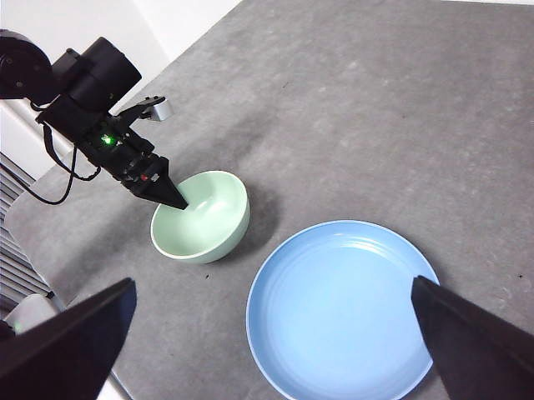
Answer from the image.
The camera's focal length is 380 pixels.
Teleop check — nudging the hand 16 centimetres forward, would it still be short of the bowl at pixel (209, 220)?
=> Yes.
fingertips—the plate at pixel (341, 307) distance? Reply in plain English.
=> approx 29.2 centimetres
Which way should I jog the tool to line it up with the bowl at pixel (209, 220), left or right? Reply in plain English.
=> Left, that's it.
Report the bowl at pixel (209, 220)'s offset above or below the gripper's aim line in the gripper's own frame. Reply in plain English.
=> Move the gripper 14.3 centimetres down.
